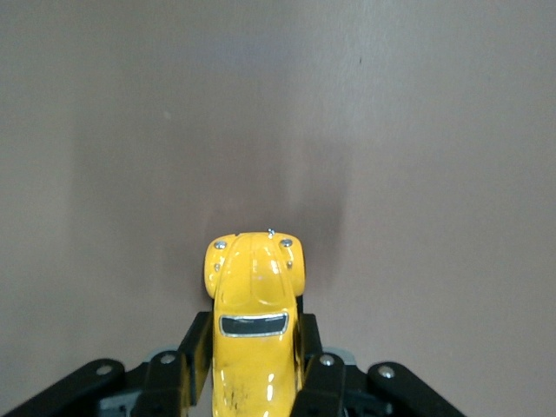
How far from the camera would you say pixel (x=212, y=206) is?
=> ~0.171m
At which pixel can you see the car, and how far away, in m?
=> (x=253, y=321), 0.138m
